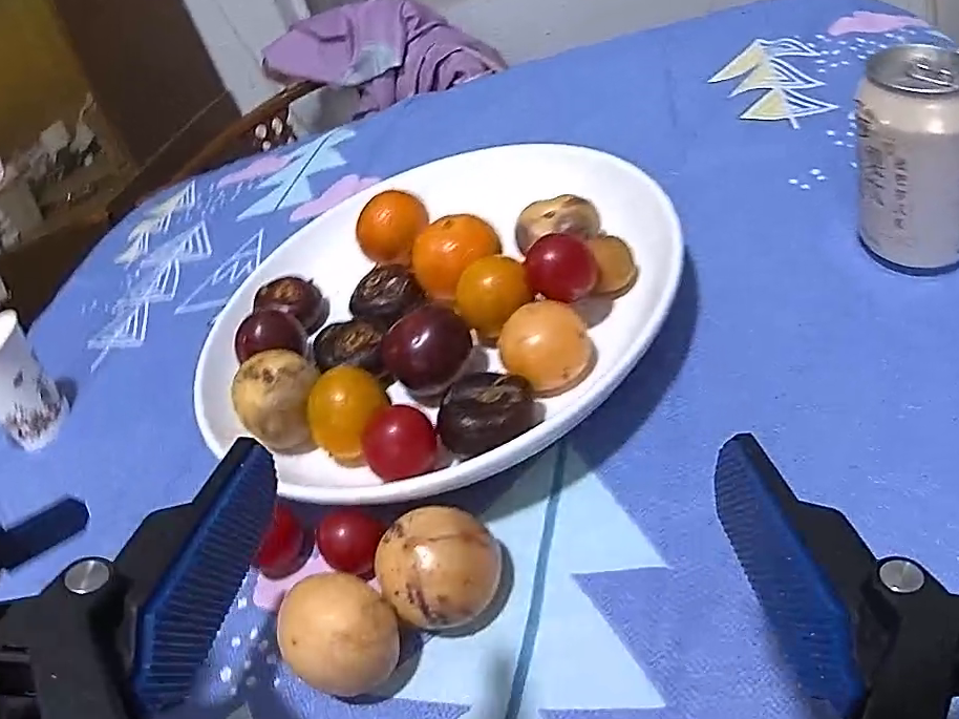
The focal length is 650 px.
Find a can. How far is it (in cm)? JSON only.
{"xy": [922, 112], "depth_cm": 21.2}
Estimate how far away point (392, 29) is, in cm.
107.9
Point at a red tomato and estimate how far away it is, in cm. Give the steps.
Pixel: (398, 439)
Edges: (363, 450), (436, 432)
Size in pixels = √((436 − 363)² + (450 − 432)²) = 75 px
True size ≈ 2.9 cm
Distance from the camera = focal length × true size / size in pixels = 650 × 2.9 / 75 = 25.1 cm
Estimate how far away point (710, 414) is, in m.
0.242
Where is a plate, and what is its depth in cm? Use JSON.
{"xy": [491, 184], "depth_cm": 39.9}
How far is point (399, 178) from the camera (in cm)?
42.2
